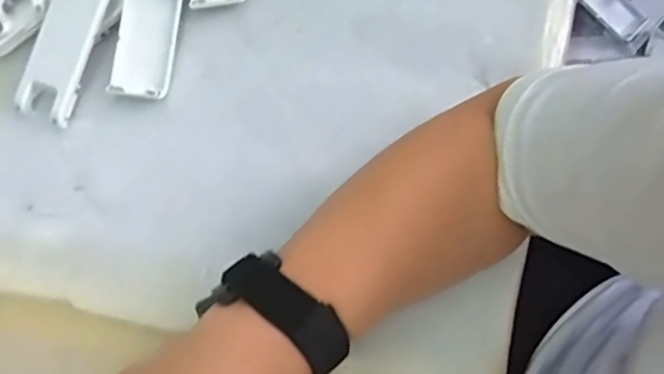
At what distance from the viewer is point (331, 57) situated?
0.419 meters

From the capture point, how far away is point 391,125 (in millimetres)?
400

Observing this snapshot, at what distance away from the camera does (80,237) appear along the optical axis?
1.339ft

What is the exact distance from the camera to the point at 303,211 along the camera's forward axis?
393 millimetres

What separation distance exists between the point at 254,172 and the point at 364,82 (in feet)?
0.306

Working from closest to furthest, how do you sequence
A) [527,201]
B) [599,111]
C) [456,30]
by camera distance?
[599,111] → [527,201] → [456,30]

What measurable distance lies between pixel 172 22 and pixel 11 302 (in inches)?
8.11

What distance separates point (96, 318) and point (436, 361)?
206 mm

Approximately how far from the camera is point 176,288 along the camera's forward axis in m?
0.392

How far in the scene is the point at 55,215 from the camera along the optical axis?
41.2 cm

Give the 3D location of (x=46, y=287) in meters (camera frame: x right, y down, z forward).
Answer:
(-0.179, 0.062, 0.401)

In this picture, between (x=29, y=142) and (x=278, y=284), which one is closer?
(x=278, y=284)

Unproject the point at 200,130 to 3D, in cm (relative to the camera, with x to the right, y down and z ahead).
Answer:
(-8.7, -3.8, 41.6)

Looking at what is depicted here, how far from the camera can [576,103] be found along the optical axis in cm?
27.3

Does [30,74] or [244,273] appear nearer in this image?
[244,273]

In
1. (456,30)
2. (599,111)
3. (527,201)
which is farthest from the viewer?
(456,30)

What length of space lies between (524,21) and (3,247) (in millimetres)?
369

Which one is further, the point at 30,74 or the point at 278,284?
the point at 30,74

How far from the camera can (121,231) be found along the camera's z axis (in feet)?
1.333

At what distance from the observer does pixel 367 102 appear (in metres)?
0.408

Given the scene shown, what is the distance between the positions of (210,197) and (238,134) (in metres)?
0.045

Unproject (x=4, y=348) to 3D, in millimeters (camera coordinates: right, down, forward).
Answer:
(-201, 97, 395)

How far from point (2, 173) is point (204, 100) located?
142mm
